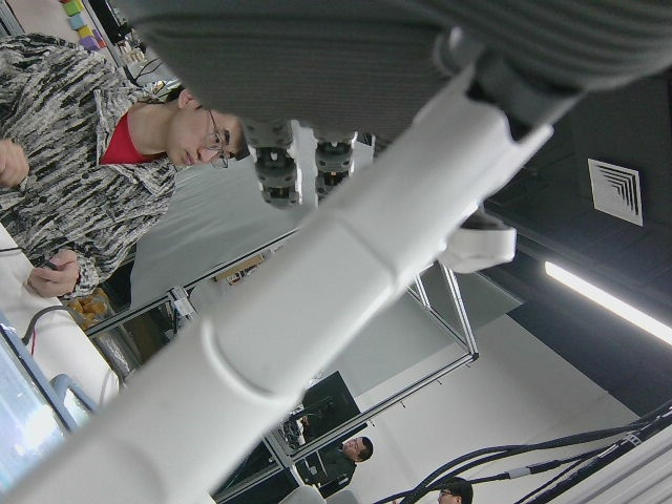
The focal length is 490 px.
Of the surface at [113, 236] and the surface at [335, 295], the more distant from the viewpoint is the surface at [113, 236].
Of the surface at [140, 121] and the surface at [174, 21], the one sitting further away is the surface at [140, 121].
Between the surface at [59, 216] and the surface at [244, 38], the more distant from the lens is the surface at [59, 216].
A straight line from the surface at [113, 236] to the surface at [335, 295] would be 1270 millimetres long.
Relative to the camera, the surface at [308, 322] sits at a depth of 79 millimetres.
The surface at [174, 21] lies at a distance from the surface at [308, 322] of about 59 millimetres.
